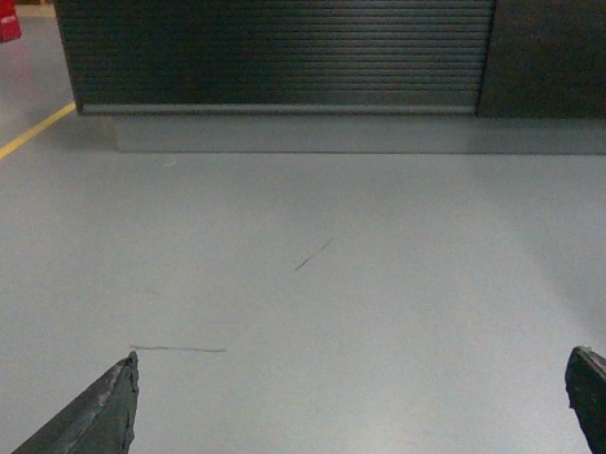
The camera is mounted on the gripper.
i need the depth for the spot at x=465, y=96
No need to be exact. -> Its depth is about 169 centimetres.
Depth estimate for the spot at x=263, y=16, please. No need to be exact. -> The depth is 160 centimetres.
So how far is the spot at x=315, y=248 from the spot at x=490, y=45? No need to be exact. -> About 88 centimetres.
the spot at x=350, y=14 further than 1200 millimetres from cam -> yes
